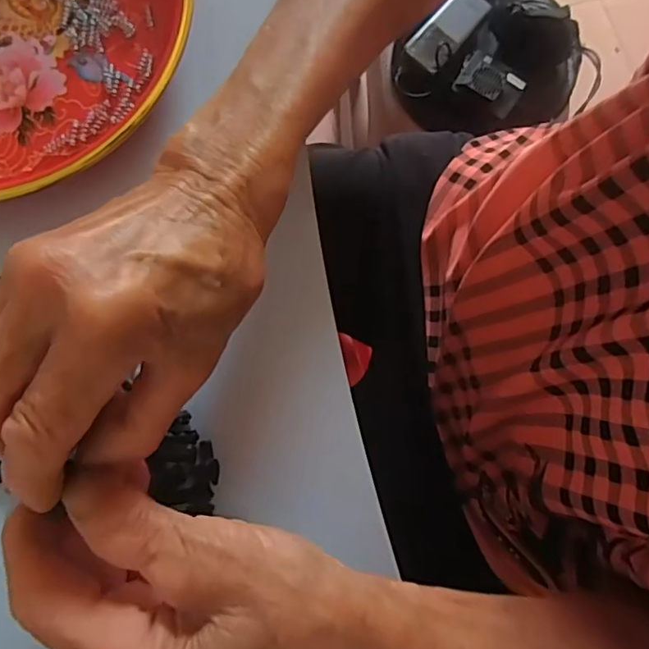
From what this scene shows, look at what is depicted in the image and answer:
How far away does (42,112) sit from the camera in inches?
10.90

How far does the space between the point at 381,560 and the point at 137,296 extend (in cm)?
18.1

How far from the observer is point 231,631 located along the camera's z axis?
16.7 centimetres

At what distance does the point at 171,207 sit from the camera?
0.18 meters

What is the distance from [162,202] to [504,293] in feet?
0.73

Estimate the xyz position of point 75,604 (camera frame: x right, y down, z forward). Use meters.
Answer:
(-0.077, 0.084, 0.172)

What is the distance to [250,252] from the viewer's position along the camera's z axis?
0.631 feet

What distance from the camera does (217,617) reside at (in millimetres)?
170

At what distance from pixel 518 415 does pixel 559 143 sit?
0.15 metres

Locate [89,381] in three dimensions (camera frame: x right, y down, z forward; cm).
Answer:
(-6.7, 1.6, 15.3)

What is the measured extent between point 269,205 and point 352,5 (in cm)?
9.6

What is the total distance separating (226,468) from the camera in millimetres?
275

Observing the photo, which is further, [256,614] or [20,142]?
[20,142]

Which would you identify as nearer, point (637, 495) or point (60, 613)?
point (60, 613)

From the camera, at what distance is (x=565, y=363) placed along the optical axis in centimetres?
27.0

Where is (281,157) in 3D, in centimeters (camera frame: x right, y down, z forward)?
(-1.7, -6.3, 20.2)

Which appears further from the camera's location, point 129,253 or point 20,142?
point 20,142

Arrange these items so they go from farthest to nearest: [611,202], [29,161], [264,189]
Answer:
[29,161] → [611,202] → [264,189]

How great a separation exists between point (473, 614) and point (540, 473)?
4.31 inches

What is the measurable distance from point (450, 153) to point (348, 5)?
240 millimetres

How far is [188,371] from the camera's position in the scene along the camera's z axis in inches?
7.41

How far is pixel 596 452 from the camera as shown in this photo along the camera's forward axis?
0.892 ft

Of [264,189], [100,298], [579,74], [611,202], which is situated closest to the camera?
[100,298]
